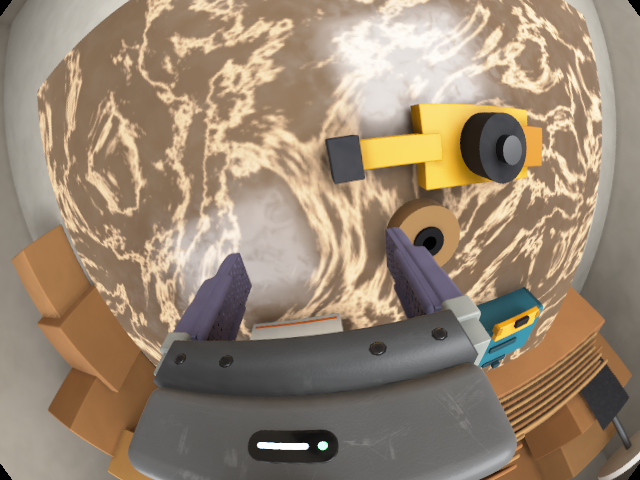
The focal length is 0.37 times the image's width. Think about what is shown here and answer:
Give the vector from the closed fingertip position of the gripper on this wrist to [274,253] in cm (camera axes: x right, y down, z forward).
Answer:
(-6.3, 0.7, 18.7)

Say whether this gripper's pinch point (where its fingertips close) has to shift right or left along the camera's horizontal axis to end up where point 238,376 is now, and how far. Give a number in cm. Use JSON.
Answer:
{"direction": "left", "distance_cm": 1.8}

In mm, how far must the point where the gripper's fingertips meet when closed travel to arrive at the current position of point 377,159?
162

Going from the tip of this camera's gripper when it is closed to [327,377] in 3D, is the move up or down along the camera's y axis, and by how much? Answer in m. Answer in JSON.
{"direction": "down", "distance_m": 0.021}

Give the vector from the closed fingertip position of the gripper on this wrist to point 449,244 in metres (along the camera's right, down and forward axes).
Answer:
(0.190, -0.006, 0.151)

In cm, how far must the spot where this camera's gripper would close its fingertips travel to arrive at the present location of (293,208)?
17.0

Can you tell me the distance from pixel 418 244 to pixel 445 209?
0.060 m

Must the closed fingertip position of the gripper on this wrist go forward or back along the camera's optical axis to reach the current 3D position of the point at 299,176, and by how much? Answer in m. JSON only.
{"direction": "forward", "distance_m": 0.139}

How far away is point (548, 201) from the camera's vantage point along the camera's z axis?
0.311 meters

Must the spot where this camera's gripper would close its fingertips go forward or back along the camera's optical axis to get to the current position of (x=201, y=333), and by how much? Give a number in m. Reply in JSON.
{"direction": "back", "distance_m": 0.068}

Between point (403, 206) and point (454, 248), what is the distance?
10.1 centimetres

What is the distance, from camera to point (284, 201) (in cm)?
30.6

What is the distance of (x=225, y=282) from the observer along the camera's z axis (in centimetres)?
11.9

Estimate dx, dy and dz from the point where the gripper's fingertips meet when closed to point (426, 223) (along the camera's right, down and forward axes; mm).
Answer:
(144, -35, 135)

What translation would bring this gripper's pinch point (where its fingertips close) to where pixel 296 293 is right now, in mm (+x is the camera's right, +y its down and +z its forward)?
(-34, 74, 220)

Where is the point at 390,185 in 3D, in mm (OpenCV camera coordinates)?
(95, -73, 300)

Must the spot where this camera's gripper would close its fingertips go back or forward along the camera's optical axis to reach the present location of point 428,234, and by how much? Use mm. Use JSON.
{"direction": "forward", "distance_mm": 138}

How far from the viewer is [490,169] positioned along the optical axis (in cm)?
22.1

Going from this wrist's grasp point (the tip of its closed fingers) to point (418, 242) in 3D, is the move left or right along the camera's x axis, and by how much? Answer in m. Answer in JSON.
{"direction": "right", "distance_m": 0.135}

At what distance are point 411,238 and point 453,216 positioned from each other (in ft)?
0.225
